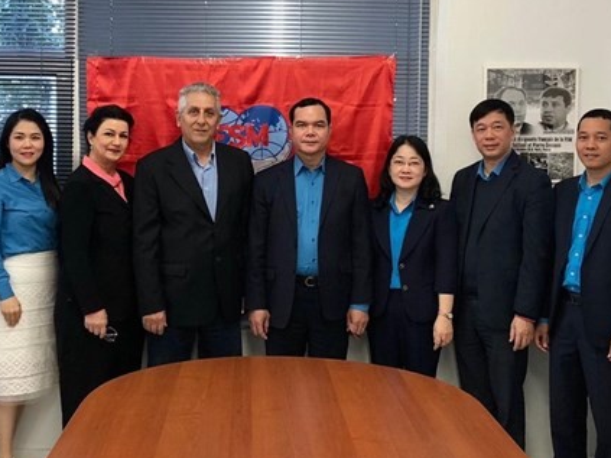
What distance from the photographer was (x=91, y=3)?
10.8 feet

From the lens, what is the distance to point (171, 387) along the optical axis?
2148mm

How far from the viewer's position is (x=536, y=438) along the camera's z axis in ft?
11.2

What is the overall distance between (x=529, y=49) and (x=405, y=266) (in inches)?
46.8

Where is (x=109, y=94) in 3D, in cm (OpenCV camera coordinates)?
(-91, -62, 326)

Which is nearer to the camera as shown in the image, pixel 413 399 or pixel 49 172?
pixel 413 399

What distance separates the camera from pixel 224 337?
3.09m

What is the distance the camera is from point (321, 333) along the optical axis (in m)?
3.04

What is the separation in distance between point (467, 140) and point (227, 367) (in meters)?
1.61

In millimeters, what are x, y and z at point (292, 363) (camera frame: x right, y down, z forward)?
(-45, 456, 2440)

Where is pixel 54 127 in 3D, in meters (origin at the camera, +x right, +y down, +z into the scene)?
(-1.19, -0.48, 3.32)

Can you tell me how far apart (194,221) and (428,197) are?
3.23 feet

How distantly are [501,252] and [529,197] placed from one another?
0.25m

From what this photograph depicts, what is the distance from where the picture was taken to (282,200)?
2.97 m

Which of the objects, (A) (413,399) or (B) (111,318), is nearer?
(A) (413,399)

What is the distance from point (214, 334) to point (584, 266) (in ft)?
5.01

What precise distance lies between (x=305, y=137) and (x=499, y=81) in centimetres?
99

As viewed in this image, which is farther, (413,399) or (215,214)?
(215,214)

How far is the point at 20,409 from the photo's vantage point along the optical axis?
3.24m

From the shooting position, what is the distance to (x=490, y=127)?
9.81 feet

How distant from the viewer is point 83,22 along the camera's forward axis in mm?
3284
